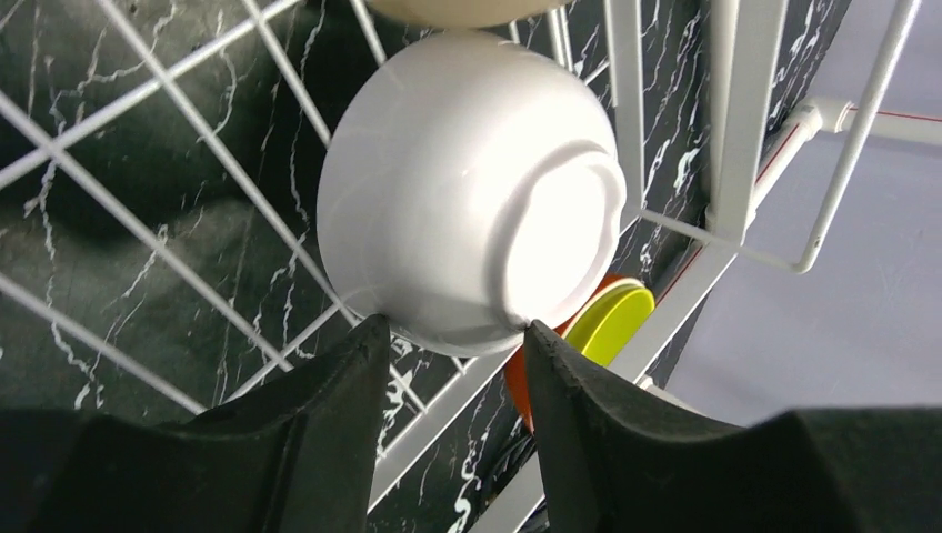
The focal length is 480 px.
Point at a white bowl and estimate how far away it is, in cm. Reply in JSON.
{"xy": [472, 189], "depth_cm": 11.9}
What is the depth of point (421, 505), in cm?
34.7
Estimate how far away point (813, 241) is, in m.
0.190
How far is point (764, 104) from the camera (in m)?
0.175
